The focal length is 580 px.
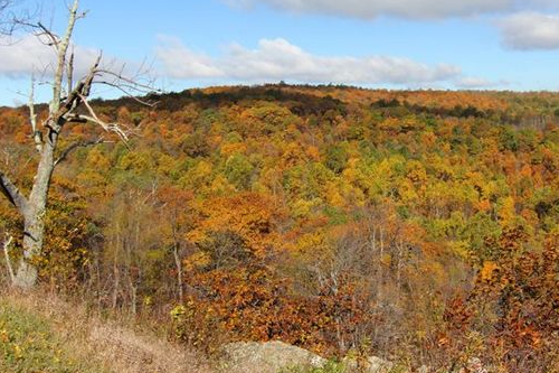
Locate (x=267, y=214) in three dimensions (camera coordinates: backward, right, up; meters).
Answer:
(-45.32, -0.84, -2.14)

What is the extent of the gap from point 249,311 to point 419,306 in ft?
13.5

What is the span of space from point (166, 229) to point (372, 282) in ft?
66.3

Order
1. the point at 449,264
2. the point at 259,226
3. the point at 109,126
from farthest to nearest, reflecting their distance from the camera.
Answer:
the point at 449,264 → the point at 259,226 → the point at 109,126

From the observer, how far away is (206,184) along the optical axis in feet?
216

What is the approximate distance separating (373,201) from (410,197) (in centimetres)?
697

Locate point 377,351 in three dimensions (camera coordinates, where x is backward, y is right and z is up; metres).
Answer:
(-12.74, 2.16, -3.59)

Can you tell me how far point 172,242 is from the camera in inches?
1587

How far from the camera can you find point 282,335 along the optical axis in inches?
497

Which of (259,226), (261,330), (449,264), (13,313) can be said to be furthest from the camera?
(449,264)

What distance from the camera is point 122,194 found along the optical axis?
5067 centimetres

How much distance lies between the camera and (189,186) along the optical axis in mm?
63673

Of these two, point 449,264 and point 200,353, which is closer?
point 200,353

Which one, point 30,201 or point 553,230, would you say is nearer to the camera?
point 30,201

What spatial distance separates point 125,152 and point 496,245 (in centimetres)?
6529

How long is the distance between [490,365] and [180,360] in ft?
12.7

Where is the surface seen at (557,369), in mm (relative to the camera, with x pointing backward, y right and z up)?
(-6118, 3006, -1975)

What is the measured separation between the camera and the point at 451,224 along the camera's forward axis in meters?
70.2

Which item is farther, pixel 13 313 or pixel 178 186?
pixel 178 186

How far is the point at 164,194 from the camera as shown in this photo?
54.0 metres

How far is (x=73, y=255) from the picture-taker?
10661 millimetres

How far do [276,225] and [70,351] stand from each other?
135ft

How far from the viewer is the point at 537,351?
7413 millimetres
